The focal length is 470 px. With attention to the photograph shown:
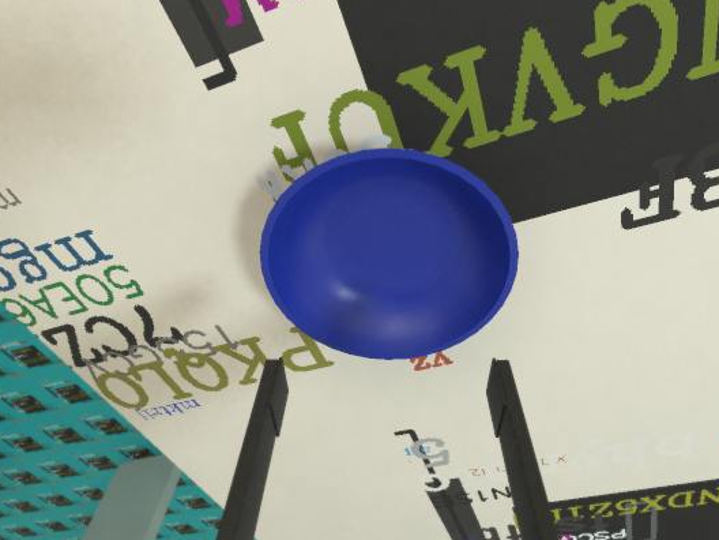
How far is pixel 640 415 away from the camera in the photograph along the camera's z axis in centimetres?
25.3

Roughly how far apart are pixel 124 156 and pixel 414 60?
113mm

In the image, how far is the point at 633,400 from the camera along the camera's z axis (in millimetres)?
246

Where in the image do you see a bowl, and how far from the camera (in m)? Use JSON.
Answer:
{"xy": [388, 254], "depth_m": 0.195}

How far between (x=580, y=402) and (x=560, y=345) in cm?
4.9

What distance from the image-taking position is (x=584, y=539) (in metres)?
0.342

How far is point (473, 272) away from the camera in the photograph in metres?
0.188

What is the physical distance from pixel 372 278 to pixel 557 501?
23.0 cm

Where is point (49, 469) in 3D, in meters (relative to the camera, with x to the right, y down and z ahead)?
(-0.989, 0.640, 1.534)

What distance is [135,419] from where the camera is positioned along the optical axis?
281 millimetres

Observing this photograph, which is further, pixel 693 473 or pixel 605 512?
pixel 605 512

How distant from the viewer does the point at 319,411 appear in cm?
26.7

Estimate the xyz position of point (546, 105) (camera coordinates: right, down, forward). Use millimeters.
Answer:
(65, -57, 159)

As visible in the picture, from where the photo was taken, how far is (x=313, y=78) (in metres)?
0.159

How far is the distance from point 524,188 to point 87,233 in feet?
0.594

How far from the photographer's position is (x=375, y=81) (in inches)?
6.24
